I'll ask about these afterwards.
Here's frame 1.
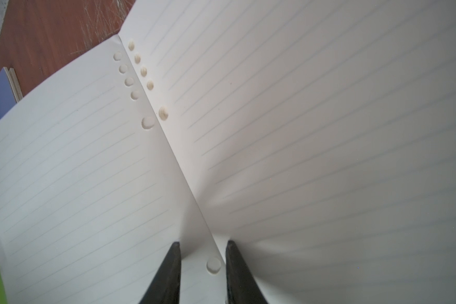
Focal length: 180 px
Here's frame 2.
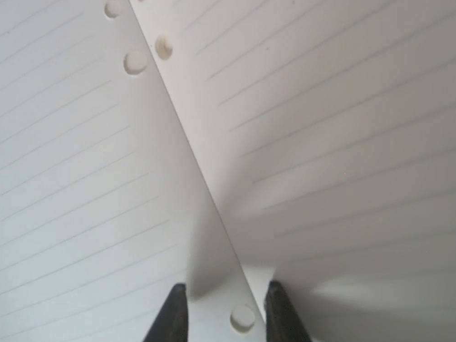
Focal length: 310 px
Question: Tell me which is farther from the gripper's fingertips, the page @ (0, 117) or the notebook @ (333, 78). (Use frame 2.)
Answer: page

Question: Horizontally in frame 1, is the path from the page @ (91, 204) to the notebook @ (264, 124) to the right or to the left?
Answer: right

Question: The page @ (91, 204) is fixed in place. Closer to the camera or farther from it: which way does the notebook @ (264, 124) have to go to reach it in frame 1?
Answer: farther

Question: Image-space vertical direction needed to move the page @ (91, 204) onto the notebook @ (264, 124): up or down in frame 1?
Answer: up

